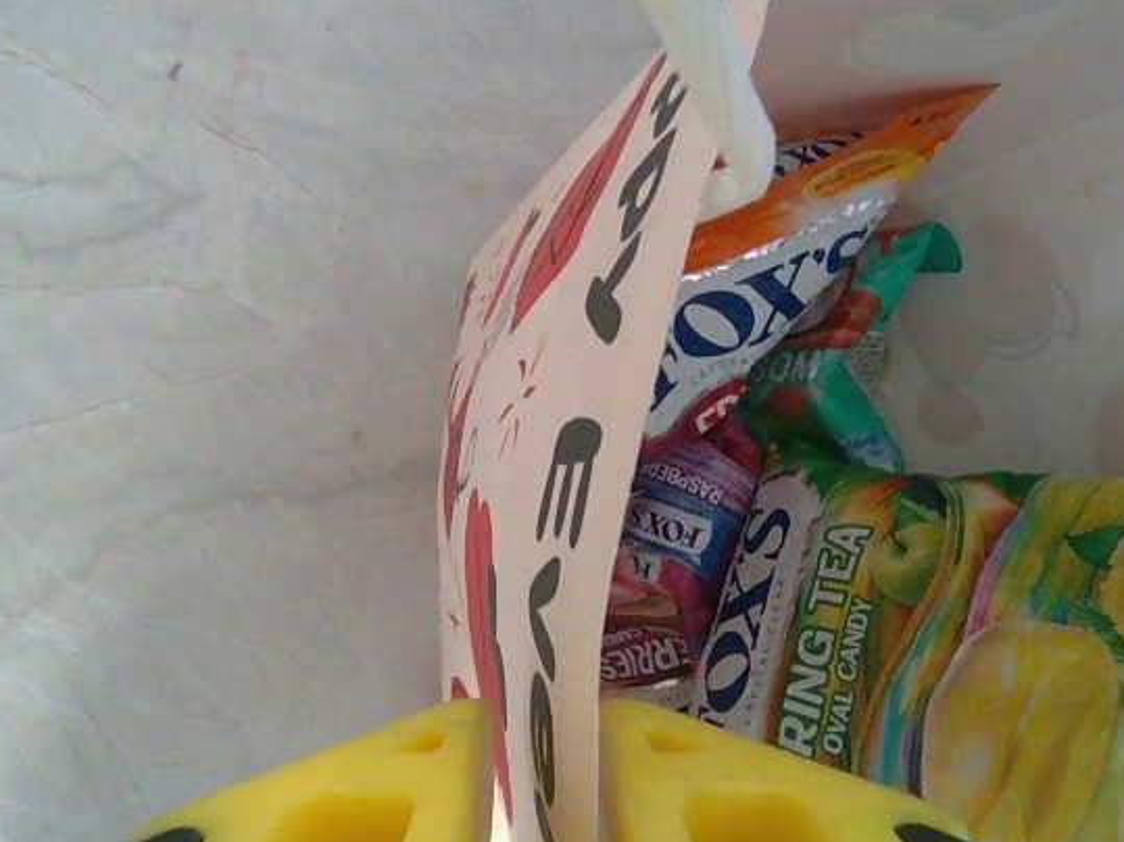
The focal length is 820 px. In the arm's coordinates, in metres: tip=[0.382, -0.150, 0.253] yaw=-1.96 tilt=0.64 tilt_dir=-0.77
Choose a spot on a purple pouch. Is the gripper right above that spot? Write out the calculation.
Purple pouch: pixel (687, 526)
Going straight down, the gripper lands at: (545, 743)
Offset right in the image ≈ 0.083 m
Offset up in the image ≈ 0.027 m
Image right, in the arm's axes = (cos(yaw), sin(yaw)) = (cos(-1.96), sin(-1.96)) = (-0.379, -0.925)
Image up, in the arm's axes = (-sin(yaw), cos(yaw)) = (0.925, -0.379)
Move = offset right · image right + offset up · image up = 0.083 · (-0.379, -0.925) + 0.027 · (0.925, -0.379) = (-0.006, -0.087) m
Target = tip + move = (0.382, -0.150) + (-0.006, -0.087) = (0.376, -0.237) m
Length of the move = √((-0.006)² + (-0.087)²) = 0.087 m
Lined up (within 0.02 m)? 0.087 ≥ 0.02, so no
